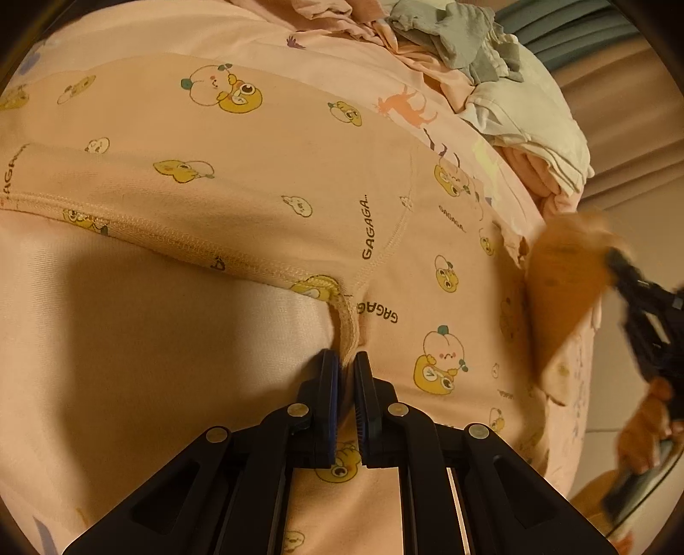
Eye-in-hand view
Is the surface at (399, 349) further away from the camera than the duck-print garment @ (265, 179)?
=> Yes.
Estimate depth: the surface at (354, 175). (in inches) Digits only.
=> 5.2
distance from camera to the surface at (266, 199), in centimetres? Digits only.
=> 9.8
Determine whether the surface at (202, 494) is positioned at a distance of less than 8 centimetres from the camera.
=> Yes.
